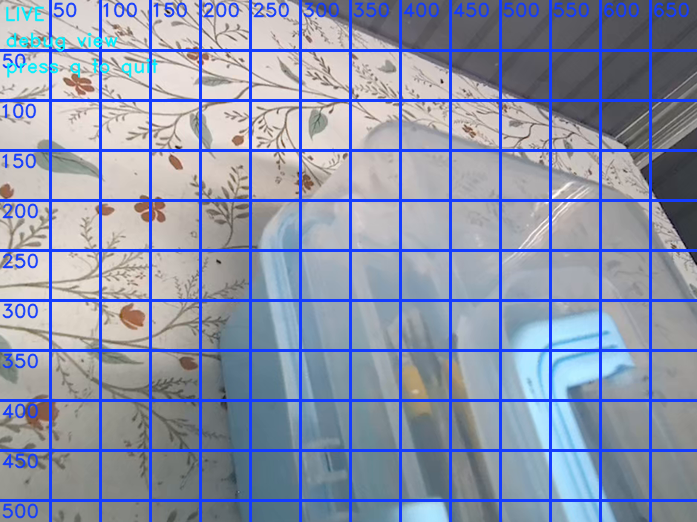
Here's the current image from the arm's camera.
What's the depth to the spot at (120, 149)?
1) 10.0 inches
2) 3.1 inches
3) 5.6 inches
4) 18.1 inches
1)
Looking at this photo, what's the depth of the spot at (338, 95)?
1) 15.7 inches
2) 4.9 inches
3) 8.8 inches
1)
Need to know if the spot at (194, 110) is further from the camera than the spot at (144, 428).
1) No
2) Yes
2)
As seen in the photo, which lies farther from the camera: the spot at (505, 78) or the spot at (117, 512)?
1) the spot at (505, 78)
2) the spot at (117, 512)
1)
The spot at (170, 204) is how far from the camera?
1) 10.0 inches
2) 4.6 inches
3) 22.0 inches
1)
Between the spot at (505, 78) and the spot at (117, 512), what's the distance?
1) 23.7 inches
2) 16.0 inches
1)
